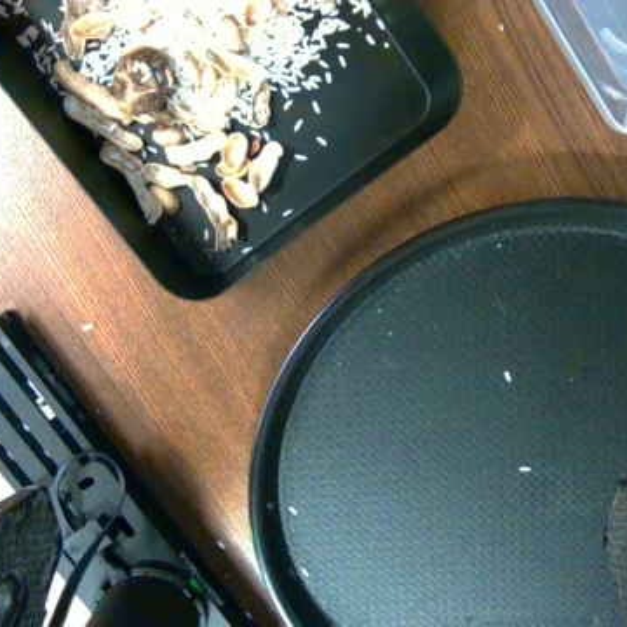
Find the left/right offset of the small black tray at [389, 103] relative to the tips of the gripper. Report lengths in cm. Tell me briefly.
Roughly 2.7cm to the right.
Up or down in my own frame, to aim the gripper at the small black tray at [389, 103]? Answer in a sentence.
Move the gripper up.
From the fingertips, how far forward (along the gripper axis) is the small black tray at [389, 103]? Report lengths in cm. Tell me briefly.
26.7cm ahead.
